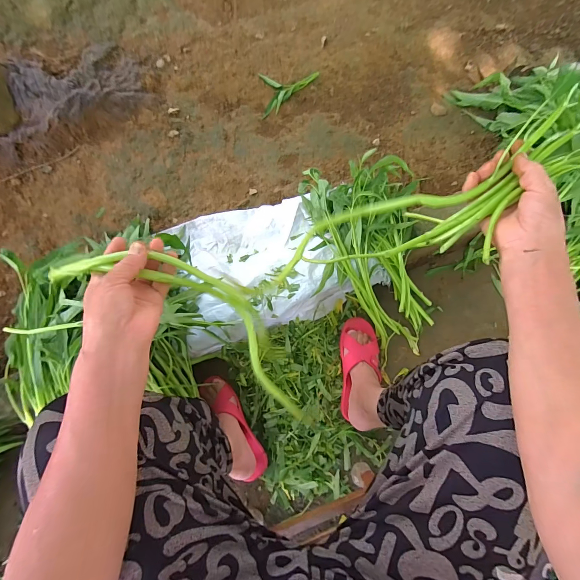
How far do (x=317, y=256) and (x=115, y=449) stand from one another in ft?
1.74

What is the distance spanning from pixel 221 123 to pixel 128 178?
1.058ft

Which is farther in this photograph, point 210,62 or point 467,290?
point 210,62

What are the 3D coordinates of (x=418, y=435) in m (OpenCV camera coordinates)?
(0.152, 0.171, 0.370)

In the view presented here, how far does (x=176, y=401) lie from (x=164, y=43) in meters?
1.18

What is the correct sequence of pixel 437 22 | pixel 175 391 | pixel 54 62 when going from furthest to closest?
pixel 437 22
pixel 54 62
pixel 175 391

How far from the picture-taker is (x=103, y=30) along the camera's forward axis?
1.04 metres

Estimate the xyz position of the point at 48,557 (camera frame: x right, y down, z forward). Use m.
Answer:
(-0.179, 0.198, 0.233)

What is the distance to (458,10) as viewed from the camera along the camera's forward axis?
1115 mm

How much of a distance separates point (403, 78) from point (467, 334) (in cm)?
82.7

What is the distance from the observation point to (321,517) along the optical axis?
56.4 centimetres

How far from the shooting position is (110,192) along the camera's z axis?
2.824 feet

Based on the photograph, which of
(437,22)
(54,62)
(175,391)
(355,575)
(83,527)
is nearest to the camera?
(83,527)

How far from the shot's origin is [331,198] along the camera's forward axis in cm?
70.8

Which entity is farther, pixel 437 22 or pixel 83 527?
pixel 437 22

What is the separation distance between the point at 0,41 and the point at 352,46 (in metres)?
1.12

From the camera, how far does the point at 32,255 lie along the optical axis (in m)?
0.80

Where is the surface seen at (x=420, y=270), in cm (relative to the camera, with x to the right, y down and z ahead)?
(35.7, -5.2, 86.0)

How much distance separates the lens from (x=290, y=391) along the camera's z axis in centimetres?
72.2

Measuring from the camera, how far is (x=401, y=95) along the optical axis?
0.99 m

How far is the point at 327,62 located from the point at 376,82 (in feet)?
0.57

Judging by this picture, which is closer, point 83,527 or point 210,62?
point 83,527

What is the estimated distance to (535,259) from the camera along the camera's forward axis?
32.3cm
